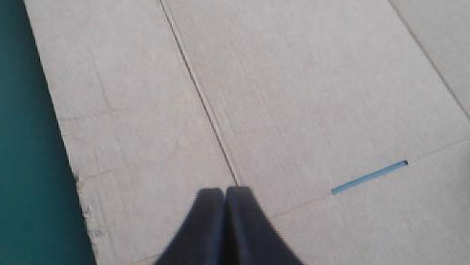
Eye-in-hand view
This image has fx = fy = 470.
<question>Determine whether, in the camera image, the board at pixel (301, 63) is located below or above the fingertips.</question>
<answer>above</answer>
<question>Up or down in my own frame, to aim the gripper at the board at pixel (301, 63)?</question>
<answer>down</answer>
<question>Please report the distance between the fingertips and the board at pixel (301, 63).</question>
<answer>about 9.8 inches</answer>
